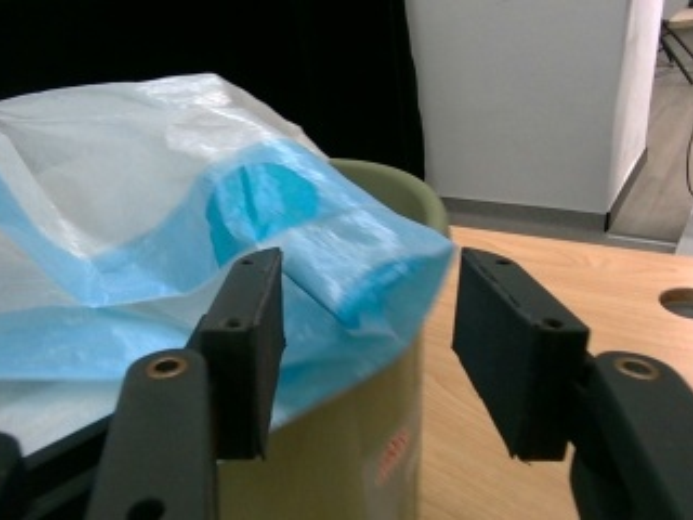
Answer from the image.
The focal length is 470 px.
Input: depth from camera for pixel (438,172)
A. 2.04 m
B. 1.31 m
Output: A
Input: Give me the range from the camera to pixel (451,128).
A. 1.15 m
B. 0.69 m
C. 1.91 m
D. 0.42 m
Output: C
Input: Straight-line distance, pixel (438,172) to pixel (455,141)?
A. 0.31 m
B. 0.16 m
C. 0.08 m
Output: B
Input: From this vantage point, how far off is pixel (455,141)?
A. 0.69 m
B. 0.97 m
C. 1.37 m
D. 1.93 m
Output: D
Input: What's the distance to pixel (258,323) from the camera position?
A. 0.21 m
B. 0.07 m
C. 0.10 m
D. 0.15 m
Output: B
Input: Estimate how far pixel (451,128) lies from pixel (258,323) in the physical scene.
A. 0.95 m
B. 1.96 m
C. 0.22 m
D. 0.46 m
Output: B
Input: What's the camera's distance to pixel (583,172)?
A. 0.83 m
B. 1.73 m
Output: B
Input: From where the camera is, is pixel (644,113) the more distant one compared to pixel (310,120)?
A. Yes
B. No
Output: A
